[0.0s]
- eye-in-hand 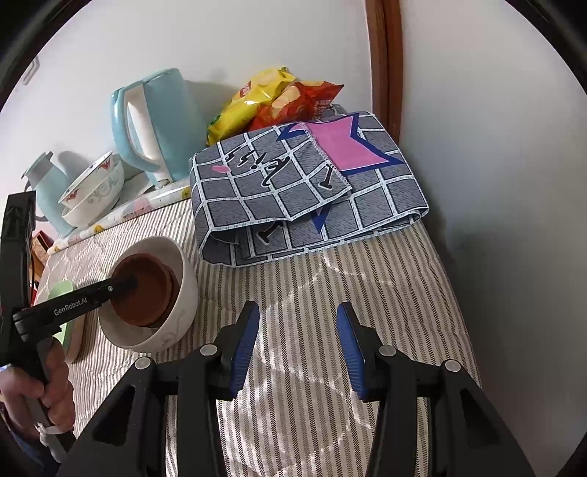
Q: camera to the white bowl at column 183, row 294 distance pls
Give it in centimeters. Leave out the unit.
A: 16.4
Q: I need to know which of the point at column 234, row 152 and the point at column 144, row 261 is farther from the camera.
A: point at column 234, row 152
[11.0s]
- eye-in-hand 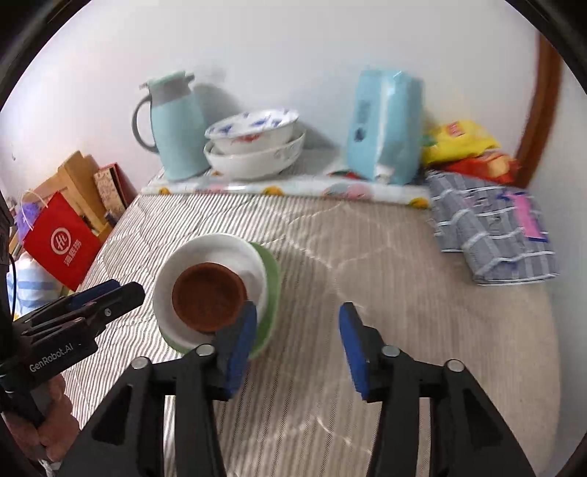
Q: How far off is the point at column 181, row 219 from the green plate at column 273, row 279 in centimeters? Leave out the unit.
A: 24.7
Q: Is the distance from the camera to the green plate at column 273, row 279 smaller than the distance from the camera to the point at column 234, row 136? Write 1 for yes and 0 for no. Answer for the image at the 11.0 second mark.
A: 1
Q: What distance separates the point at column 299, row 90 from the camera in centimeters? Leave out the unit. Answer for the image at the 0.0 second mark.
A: 25.3
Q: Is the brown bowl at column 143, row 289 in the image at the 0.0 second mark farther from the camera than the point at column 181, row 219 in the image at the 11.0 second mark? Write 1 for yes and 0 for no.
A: 0
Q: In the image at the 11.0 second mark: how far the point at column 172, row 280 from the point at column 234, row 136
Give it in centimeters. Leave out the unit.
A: 23.7
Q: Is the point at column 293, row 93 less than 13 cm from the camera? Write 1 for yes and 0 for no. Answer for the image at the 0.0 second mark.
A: 0
